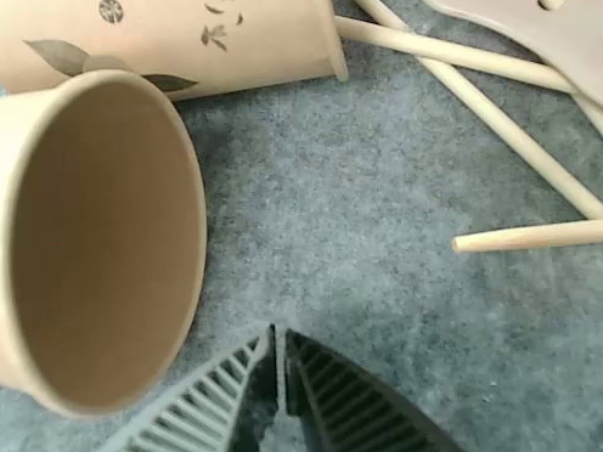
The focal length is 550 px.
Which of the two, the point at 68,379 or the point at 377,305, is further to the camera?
the point at 377,305

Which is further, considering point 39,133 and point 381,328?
point 381,328

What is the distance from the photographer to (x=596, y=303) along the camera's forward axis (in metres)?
0.14

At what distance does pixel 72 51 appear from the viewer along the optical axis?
12.8 cm

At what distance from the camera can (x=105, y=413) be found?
0.11 m

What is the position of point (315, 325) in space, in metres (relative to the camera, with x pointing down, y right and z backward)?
(0.026, 0.004, -0.145)

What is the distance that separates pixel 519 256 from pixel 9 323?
11.8 centimetres

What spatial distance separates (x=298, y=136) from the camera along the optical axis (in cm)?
16.3

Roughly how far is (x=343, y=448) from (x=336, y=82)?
0.371 ft

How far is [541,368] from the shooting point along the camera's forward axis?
0.14 meters

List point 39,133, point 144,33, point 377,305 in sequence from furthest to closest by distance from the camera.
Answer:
point 377,305 → point 144,33 → point 39,133

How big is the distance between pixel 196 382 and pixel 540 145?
11.4cm

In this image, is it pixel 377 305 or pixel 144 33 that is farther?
pixel 377 305

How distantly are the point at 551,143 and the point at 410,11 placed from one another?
0.197 ft

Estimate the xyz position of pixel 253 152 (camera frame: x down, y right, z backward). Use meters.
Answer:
(-0.021, -0.014, -0.163)

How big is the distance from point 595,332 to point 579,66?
76mm

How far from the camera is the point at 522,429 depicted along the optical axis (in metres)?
0.13

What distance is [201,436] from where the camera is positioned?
0.09 m

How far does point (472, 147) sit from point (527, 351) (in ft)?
0.19

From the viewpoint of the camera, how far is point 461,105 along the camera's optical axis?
161mm

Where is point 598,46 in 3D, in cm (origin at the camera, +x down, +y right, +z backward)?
(-5.2, 8.6, -15.8)

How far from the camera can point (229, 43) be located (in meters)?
0.13

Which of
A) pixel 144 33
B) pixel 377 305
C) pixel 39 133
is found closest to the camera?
pixel 39 133
